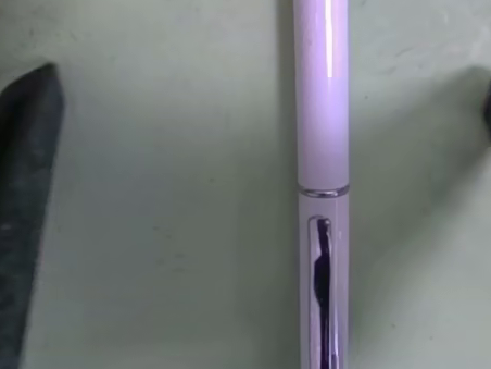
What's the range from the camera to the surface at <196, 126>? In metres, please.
From the viewpoint of this photo, the surface at <196, 126> is 0.127 metres away.
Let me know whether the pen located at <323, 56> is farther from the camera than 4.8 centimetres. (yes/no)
yes
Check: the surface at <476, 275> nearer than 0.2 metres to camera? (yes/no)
yes
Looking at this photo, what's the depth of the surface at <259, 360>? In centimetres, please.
Looking through the camera, the surface at <259, 360> is about 14.4 centimetres away.
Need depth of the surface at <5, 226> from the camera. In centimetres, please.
The surface at <5, 226> lies at roughly 8.9 centimetres from the camera.
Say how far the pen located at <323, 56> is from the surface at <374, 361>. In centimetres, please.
The actual distance between the pen located at <323, 56> and the surface at <374, 361> is close to 6.5 centimetres.
